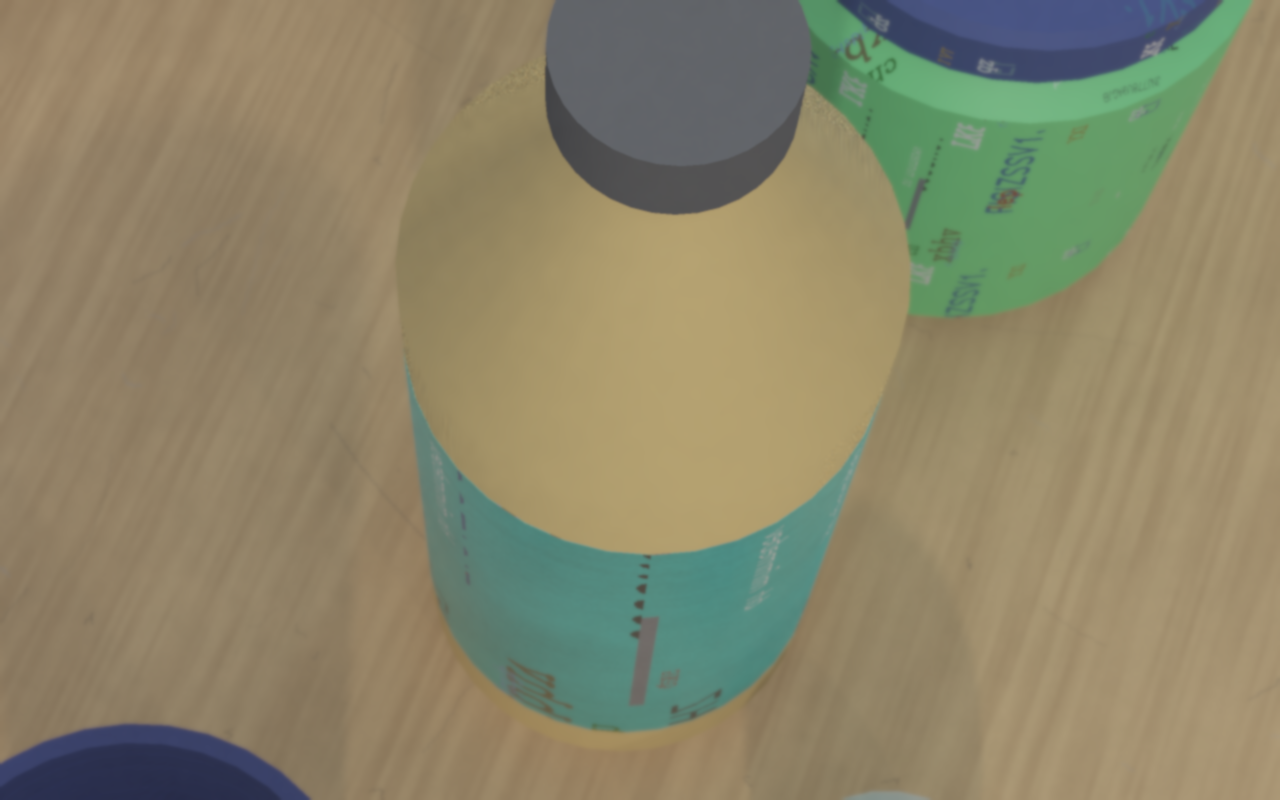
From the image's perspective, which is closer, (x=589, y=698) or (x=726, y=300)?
(x=726, y=300)

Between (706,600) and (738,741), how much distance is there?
9.5cm

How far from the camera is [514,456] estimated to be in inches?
13.32

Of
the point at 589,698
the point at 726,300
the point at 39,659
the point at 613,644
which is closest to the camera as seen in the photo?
the point at 726,300

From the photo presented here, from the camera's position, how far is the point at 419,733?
47.0 centimetres

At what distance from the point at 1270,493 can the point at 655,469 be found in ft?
0.650

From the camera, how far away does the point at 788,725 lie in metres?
0.474

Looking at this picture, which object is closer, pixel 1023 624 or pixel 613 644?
pixel 613 644

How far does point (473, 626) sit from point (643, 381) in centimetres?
12.0

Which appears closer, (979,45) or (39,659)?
(979,45)

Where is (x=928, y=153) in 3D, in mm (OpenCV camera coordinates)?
(48, -41, 434)

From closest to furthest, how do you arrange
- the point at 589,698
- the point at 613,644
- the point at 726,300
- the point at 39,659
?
the point at 726,300 < the point at 613,644 < the point at 589,698 < the point at 39,659

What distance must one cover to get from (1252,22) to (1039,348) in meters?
0.086

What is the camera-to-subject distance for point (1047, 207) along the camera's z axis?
0.452 metres

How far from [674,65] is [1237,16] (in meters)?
0.166

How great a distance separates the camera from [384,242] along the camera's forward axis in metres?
0.504

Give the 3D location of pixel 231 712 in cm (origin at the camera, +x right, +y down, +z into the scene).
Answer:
(-7.4, 5.7, 47.0)

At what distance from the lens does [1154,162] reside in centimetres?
46.2

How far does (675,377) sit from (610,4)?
2.04 inches

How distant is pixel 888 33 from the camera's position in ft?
1.356

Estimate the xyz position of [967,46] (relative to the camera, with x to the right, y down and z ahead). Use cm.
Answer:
(5.1, -5.5, 40.6)

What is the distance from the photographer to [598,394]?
32.7 centimetres

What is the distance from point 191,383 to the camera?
49.2 centimetres
